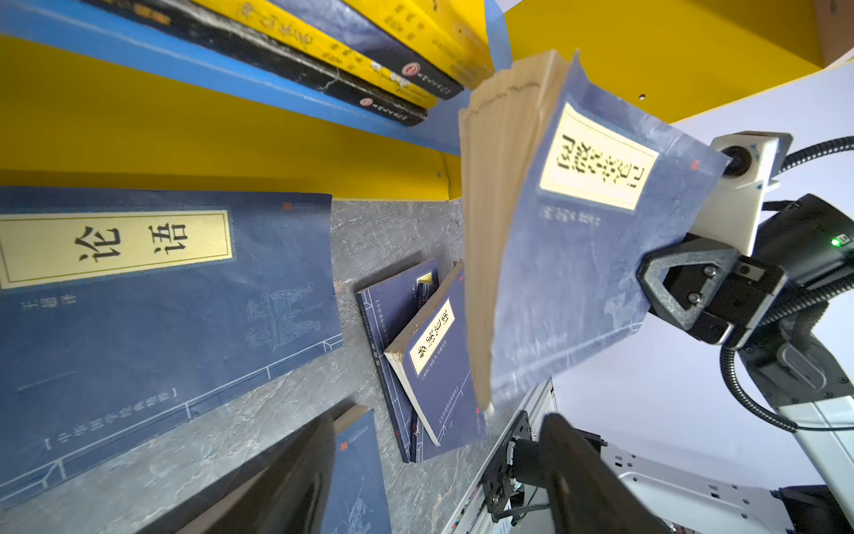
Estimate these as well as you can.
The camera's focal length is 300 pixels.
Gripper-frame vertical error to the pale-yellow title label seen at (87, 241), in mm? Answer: Up 29 millimeters.
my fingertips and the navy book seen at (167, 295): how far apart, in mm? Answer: 178 millimeters.
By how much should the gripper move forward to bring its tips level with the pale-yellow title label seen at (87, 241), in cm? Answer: 7.6 centimeters.
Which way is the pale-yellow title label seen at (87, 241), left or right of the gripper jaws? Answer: Left.
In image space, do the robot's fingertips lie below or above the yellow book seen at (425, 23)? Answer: Below.
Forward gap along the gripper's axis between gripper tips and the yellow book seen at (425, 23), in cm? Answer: 6.8 centimeters.
